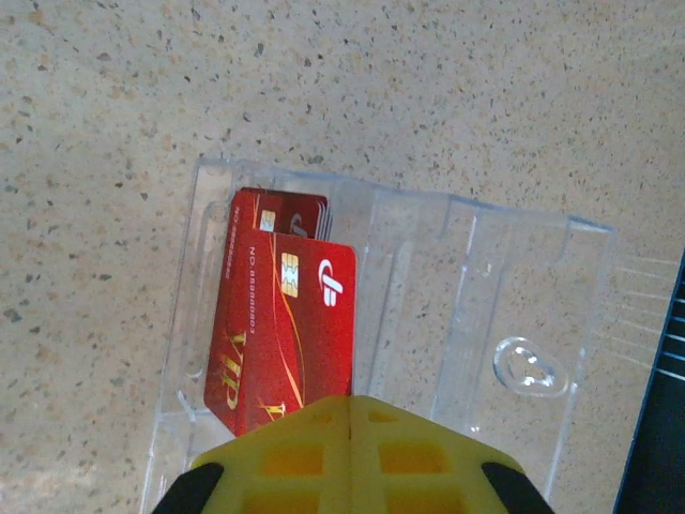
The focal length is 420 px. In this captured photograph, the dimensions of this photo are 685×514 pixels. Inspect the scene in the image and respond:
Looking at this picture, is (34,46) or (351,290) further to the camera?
(34,46)

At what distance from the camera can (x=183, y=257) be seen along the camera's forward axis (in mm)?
157

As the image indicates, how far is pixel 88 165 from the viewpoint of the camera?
13.6cm

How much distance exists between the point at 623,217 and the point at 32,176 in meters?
0.370

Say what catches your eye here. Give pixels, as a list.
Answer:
- clear case (482, 311)

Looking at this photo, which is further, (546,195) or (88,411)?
(546,195)

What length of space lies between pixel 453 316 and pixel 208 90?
0.560ft

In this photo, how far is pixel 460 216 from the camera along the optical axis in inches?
9.05

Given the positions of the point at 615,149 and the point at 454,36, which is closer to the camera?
the point at 454,36

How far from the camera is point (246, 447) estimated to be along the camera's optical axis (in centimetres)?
6.8

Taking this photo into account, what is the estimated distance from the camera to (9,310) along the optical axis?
0.132 m

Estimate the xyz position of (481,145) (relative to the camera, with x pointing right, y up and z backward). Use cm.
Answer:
(7.5, 6.4, -22.8)

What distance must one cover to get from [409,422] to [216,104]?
0.429 ft

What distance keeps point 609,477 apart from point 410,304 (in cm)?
33.2

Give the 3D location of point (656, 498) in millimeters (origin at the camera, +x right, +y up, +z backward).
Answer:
(317, -240, -421)

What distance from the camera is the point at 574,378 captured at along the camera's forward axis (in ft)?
1.069

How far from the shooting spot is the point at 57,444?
145 millimetres

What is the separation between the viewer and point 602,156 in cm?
29.3
